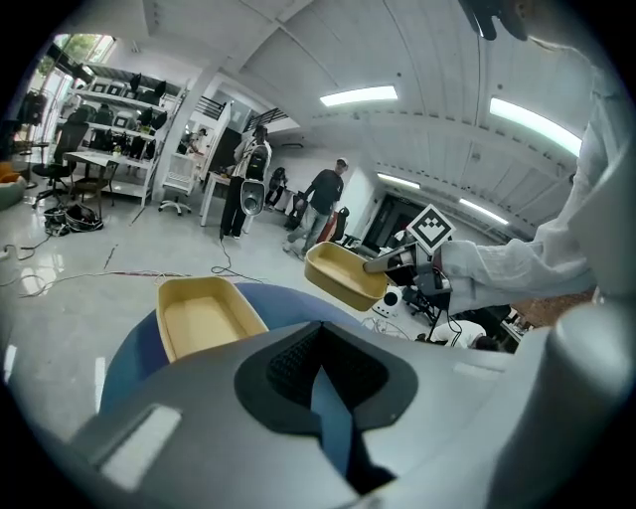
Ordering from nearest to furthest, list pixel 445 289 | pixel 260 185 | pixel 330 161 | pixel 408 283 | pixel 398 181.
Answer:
pixel 445 289 < pixel 408 283 < pixel 260 185 < pixel 398 181 < pixel 330 161

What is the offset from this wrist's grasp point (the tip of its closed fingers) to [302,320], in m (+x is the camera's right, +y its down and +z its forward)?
(-0.045, 0.091, 0.179)

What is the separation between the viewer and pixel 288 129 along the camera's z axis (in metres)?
3.479

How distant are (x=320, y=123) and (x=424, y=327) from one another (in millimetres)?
4526

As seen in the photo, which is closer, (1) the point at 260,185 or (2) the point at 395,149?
(1) the point at 260,185

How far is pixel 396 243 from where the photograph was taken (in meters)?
2.410

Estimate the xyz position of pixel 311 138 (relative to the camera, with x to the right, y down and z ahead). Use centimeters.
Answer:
(-28.8, -342.0, 398.3)

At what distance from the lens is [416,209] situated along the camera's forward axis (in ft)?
15.385

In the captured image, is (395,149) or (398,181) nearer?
(395,149)

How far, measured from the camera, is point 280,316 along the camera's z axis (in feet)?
0.892

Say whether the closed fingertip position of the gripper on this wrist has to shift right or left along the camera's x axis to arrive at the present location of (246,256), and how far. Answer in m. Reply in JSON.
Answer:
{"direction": "left", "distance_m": 0.911}

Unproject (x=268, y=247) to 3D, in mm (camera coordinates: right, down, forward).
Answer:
(-827, -47, 2308)

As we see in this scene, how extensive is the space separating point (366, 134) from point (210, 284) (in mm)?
3802

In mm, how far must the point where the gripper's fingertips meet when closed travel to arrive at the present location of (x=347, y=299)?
162

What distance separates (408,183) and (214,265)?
4060 mm

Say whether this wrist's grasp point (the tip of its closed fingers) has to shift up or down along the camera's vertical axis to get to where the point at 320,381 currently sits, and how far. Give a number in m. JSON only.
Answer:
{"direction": "down", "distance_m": 0.140}

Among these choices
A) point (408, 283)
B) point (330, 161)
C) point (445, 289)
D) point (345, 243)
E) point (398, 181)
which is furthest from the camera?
point (330, 161)

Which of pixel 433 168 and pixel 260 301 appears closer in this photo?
pixel 260 301

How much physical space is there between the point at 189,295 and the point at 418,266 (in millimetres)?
383

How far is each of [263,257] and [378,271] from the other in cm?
182.4

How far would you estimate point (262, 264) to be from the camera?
1736 mm

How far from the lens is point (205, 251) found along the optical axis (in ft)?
4.562

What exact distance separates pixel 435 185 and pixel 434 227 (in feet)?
13.620

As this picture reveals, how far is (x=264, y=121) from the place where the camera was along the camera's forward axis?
186.48 inches

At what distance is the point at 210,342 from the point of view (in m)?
0.154

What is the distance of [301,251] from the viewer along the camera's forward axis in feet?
8.867

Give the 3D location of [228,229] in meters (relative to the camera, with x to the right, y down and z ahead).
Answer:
(-1.305, -0.294, 1.905)
